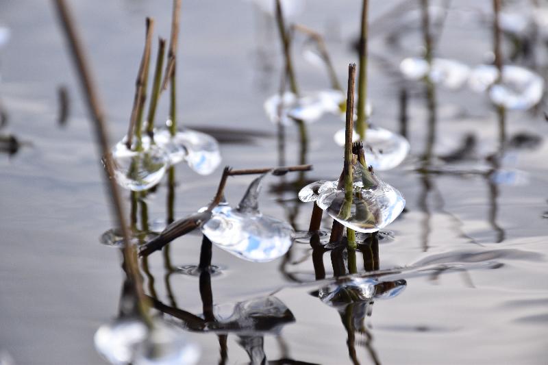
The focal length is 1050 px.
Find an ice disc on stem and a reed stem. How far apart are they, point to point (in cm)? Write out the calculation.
Ice disc on stem: at (248, 229), depth ≈ 59.9 cm
Reed stem: at (349, 150), depth ≈ 63.1 cm
Offset in the image plane ≈ 7.5 cm
Depth offset = 63.1 − 59.9 = 3.2 cm
Distance = √(offset in the image plane² + depth offset²) = √(7.5² + 3.2²) = 8.2 cm
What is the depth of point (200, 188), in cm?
81.6
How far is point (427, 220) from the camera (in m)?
0.741
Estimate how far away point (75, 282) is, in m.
0.646
